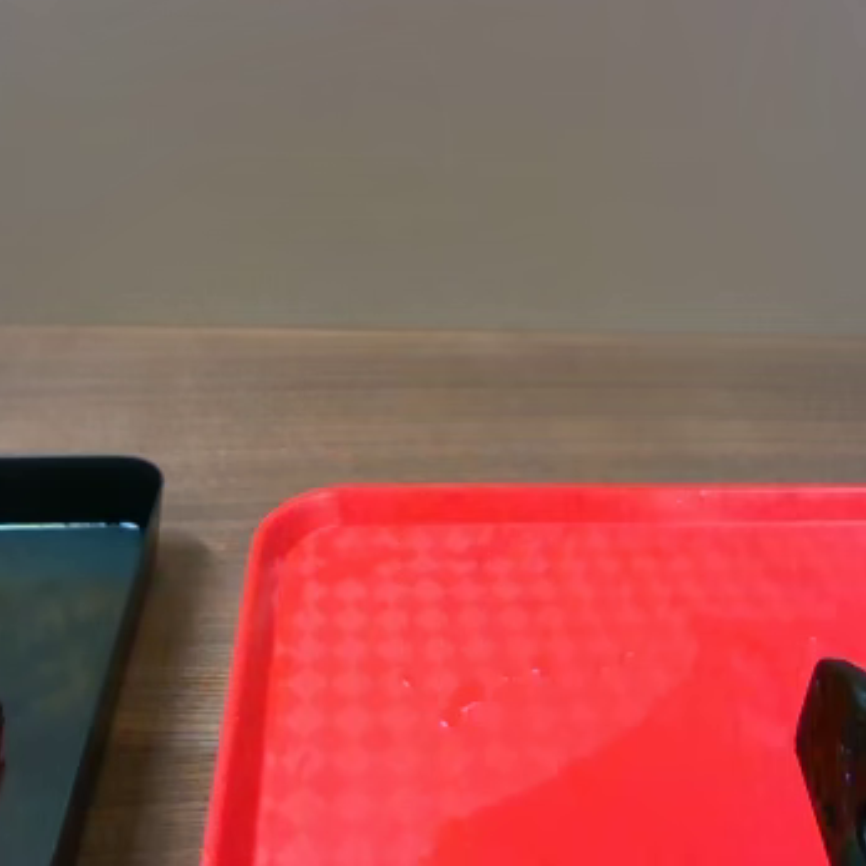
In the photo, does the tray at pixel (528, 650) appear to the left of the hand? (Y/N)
N.
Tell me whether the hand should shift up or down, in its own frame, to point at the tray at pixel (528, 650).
Down.
